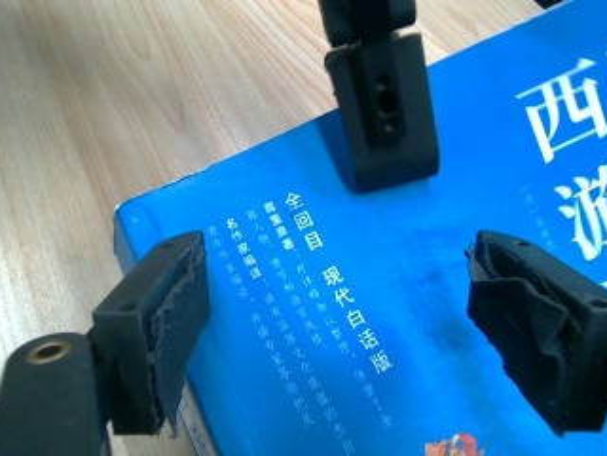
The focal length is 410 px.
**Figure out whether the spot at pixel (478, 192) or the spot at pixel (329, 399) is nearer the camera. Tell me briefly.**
The spot at pixel (329, 399) is the nearer one.

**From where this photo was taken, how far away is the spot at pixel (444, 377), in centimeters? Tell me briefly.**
It's roughly 11.3 cm from the lens.

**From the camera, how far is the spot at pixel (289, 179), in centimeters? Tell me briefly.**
I'd estimate 12.0 cm.

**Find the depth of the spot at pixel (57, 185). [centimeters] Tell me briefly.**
The spot at pixel (57, 185) sits about 14.3 cm away.

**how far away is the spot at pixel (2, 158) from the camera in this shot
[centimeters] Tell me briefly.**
Roughly 14.1 cm.

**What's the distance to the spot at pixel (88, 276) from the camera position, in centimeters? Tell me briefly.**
I'd estimate 12.9 cm.

